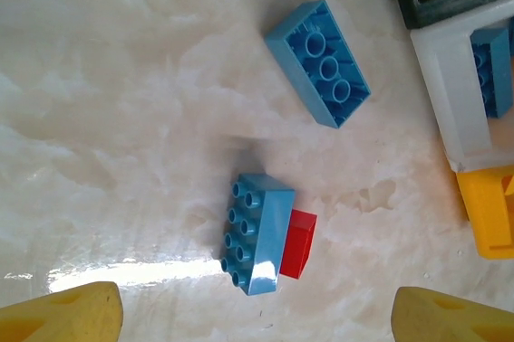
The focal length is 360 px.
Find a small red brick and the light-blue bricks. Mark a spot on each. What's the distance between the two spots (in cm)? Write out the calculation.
Small red brick: at (297, 242), depth ≈ 20.5 cm
Light-blue bricks: at (317, 62), depth ≈ 19.1 cm
Offset across the image ≈ 9.9 cm
Depth offset = 20.5 - 19.1 = 1.4 cm
Distance = √(offset across the image² + depth offset²) = √(9.9² + 1.4²) = 10.0 cm
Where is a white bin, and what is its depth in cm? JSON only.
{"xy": [438, 79], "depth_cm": 22.3}
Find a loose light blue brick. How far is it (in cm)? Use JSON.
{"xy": [257, 233], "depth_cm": 19.3}
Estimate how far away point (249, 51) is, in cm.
19.3
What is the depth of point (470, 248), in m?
0.374
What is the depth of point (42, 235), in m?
0.169
